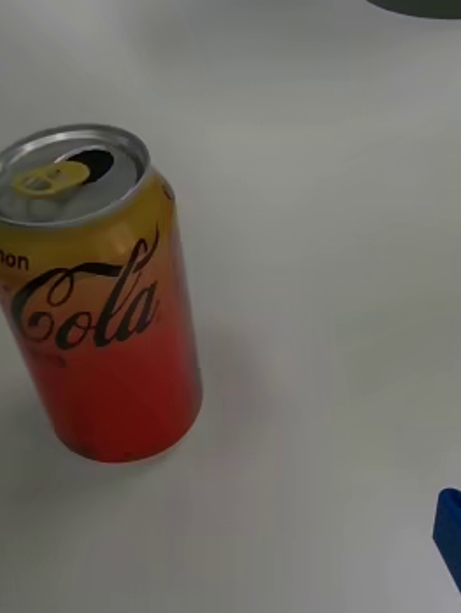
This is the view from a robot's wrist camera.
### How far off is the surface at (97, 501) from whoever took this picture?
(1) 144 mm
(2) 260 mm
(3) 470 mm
(2) 260 mm

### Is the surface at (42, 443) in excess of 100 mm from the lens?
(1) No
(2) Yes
(2) Yes

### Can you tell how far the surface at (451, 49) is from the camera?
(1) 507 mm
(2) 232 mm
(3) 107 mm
(1) 507 mm

